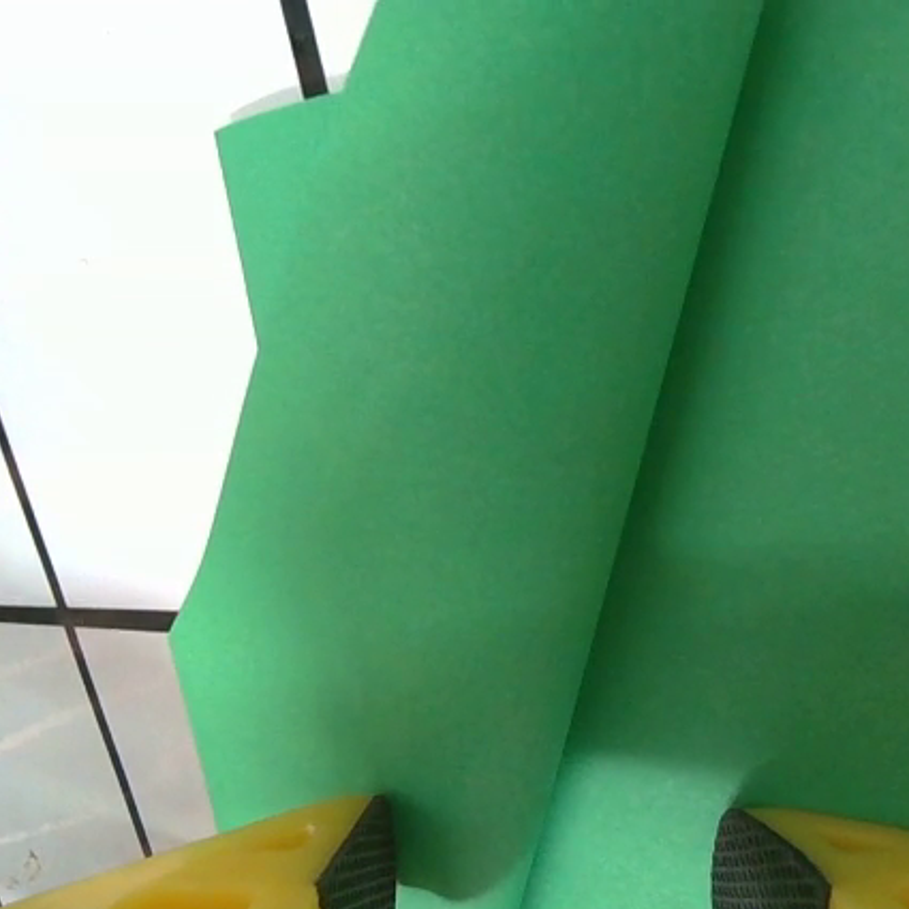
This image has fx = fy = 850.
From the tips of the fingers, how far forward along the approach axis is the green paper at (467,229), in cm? ~0.9 cm
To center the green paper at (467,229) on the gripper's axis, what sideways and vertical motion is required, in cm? 1.0 cm to the left and 6.2 cm up
